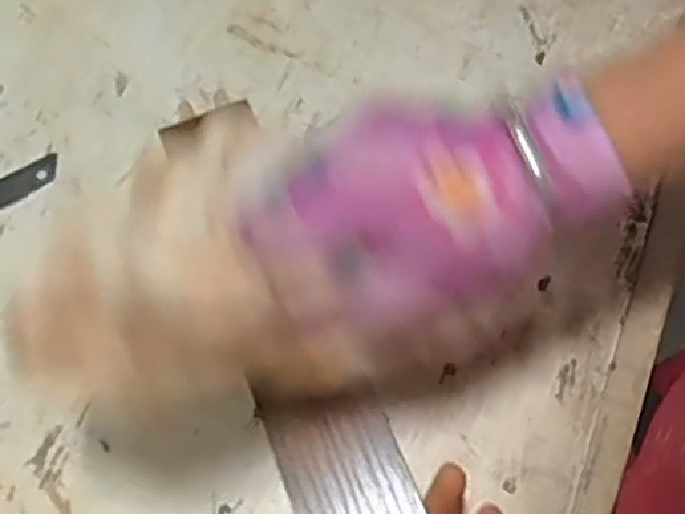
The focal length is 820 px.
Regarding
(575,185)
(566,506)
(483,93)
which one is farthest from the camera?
(483,93)

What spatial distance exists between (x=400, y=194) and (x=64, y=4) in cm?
30.6

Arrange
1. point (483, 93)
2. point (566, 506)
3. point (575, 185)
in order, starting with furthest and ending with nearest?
point (483, 93) > point (566, 506) > point (575, 185)

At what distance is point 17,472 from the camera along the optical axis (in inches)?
15.84

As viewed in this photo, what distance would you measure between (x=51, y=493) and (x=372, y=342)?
7.61 inches

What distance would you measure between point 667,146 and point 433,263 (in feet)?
0.317

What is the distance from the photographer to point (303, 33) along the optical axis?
0.478 m

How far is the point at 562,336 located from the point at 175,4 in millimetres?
294

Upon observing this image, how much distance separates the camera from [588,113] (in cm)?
28.7

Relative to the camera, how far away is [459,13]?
0.480 m

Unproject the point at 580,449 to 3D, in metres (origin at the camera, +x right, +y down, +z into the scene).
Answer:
(0.117, 0.095, 0.398)

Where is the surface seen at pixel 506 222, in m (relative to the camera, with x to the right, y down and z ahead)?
(0.057, -0.012, 0.279)

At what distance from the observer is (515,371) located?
408mm

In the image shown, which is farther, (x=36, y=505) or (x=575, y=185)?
(x=36, y=505)

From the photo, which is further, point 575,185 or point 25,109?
point 25,109

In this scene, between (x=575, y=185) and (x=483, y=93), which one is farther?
(x=483, y=93)

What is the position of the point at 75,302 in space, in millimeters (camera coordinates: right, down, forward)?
(-87, 15, 278)

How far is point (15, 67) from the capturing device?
0.476 metres

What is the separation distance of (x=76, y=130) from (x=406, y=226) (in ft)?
0.831

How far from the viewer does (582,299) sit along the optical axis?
1.383 ft

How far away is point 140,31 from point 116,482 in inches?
9.89

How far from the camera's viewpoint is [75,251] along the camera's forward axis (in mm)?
281

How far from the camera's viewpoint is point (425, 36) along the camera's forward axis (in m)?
0.478
